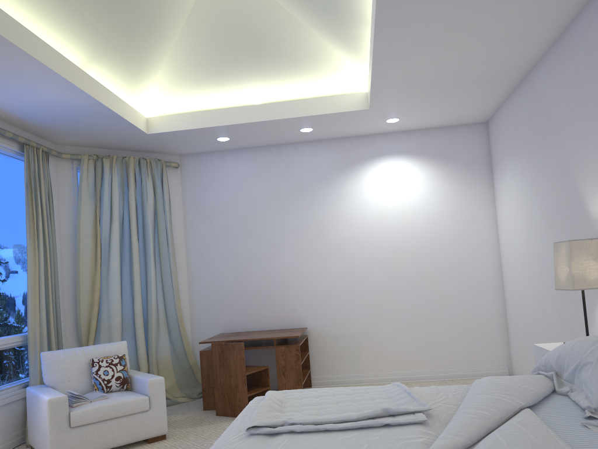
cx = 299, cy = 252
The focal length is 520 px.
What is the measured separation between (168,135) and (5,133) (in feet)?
4.38

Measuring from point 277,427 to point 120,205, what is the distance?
11.9 ft

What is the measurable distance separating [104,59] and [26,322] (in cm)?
221

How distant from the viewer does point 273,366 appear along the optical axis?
5.28 metres

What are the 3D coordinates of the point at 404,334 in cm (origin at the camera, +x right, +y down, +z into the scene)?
(105, 81, 515)

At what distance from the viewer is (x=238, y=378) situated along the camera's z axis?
4.23 meters

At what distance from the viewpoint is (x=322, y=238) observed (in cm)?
529

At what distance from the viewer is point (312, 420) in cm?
191

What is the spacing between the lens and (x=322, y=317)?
5247mm

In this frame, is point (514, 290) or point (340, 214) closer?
point (514, 290)

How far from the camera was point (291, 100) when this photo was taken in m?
4.53

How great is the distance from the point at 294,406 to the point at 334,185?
11.2 feet

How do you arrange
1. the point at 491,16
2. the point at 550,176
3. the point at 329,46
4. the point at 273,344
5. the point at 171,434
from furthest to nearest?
the point at 273,344, the point at 329,46, the point at 171,434, the point at 550,176, the point at 491,16

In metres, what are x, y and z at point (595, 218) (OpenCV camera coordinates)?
(1.73, -0.19, 3.01)

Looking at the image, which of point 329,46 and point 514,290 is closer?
point 329,46

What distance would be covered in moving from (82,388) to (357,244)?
9.29 ft

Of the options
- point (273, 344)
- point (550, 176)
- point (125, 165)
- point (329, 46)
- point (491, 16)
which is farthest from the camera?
point (125, 165)

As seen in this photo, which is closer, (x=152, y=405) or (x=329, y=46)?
(x=152, y=405)

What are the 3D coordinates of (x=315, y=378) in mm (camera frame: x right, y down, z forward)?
(168, 1273, 5219)

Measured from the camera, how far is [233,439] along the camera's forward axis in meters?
1.88

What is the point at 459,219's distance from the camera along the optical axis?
5136mm

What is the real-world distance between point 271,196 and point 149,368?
6.84ft

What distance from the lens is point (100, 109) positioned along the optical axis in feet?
13.0
